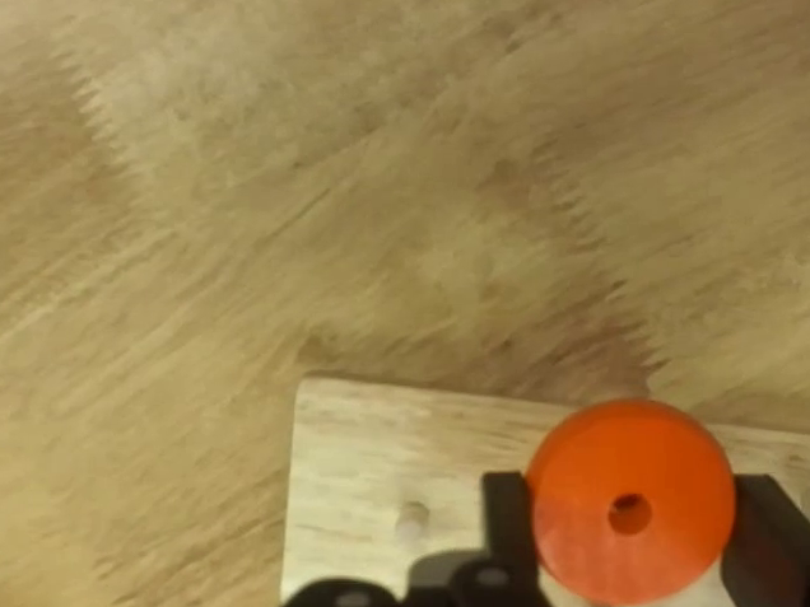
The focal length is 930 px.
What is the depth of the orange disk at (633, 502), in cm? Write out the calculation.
Real size ≈ 3.6 cm
Endpoints: (621, 400), (645, 603)
Size in pixels = √((645 − 621)² + (603 − 400)²) = 204 px
Distance from the camera = focal length × real size ÷ size in pixels = 930 × 3.6 ÷ 204 = 16.4 cm
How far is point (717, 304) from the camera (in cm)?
19.5
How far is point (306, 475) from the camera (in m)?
0.202
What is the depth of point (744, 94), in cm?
18.9
